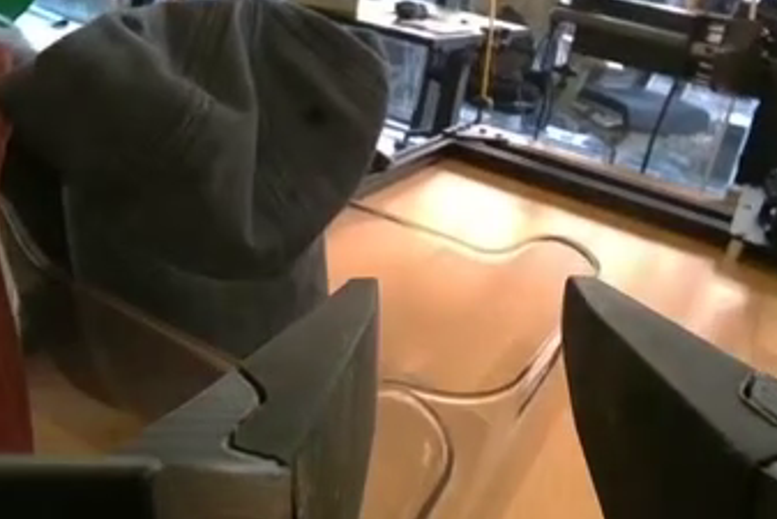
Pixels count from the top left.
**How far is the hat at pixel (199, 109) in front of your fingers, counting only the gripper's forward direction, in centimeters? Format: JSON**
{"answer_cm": 17.7}

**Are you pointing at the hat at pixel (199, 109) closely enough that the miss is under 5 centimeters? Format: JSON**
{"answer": false}

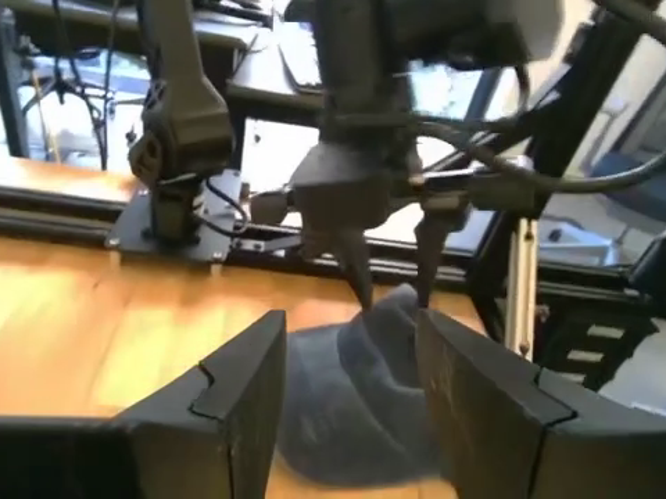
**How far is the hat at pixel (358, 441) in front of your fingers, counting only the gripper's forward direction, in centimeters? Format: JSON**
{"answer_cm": 16.3}

